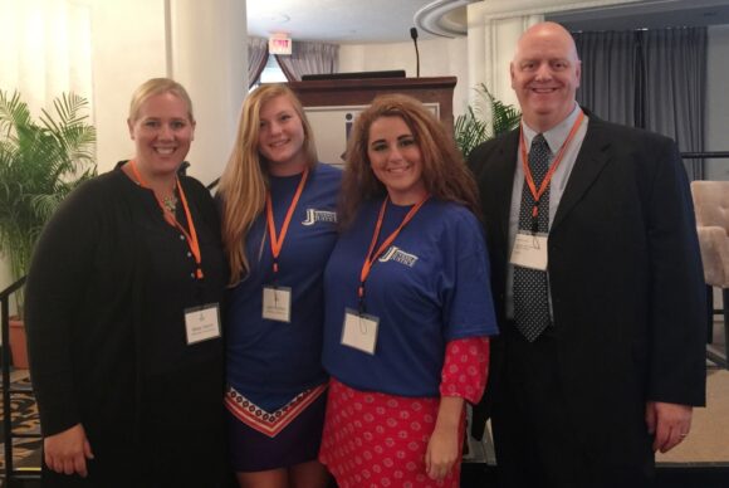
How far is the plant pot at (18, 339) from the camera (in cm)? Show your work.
Edges: (15, 316), (20, 369)
True span: about 38.9 cm
Apparent span = sqrt((20 - 15)^2 + (369 - 316)^2) = 53 px
Focal length: about 600 px
Depth = focal length * true span / apparent span = 600 * 38.9 / 53 = 440.4 cm
